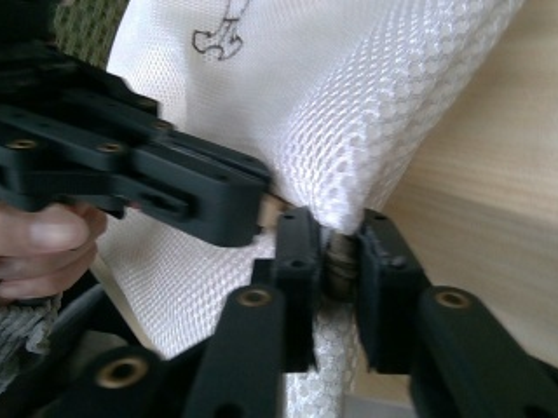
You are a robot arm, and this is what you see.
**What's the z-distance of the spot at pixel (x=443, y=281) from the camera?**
Around 120 millimeters

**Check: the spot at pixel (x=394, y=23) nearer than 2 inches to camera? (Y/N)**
N

